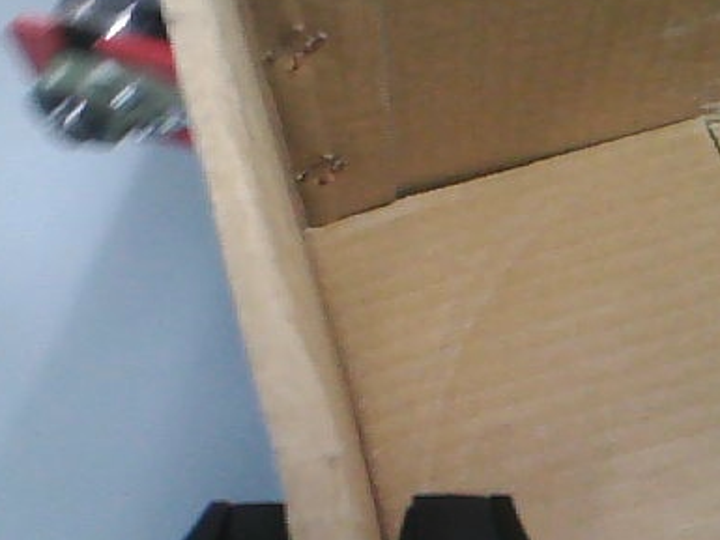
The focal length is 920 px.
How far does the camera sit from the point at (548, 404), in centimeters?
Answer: 29.2 centimeters.
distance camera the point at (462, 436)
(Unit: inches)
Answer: 11.3 inches.
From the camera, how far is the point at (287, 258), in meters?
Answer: 0.113 meters.
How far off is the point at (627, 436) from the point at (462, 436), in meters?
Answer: 0.051 meters.
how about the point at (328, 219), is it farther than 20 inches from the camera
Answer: Nope.
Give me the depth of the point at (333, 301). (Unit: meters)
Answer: 0.315 meters.
